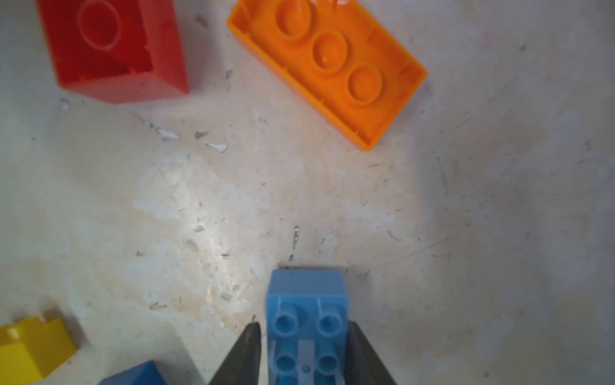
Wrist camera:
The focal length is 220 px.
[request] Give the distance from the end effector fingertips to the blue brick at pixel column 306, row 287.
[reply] roughly 0.024 m
